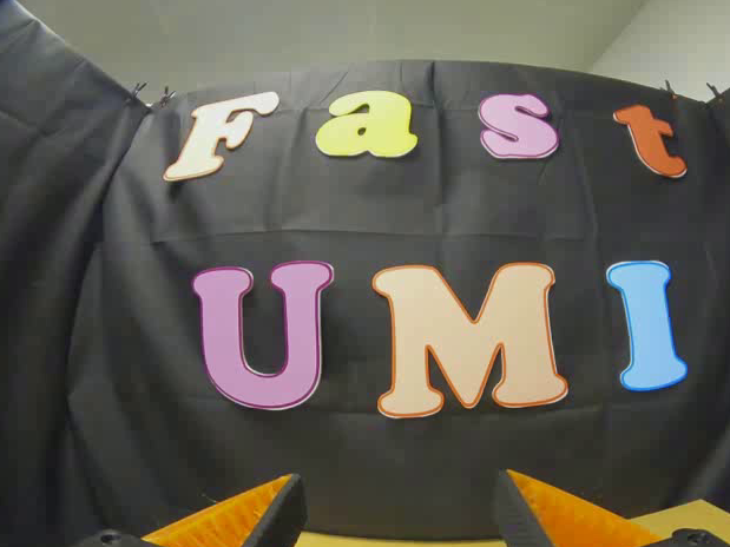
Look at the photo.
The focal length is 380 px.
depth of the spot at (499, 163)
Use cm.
About 73.2 centimetres.
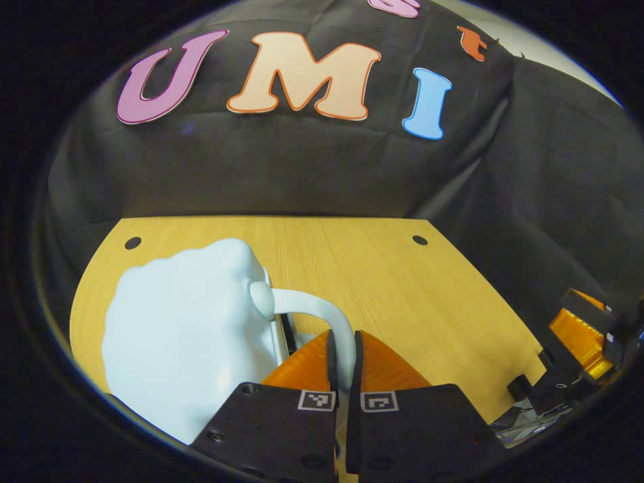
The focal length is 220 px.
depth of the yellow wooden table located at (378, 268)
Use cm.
About 49.1 centimetres.
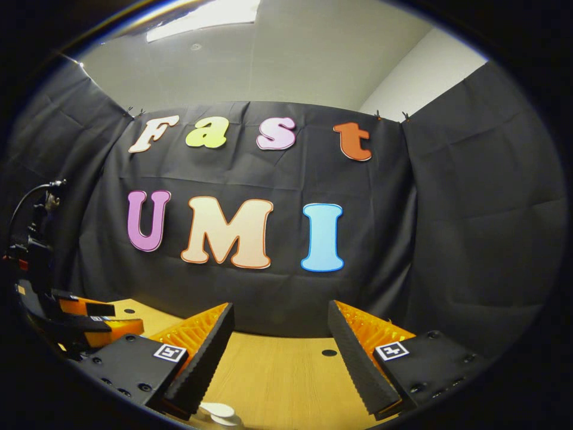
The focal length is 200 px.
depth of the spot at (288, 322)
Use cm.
About 66.2 centimetres.
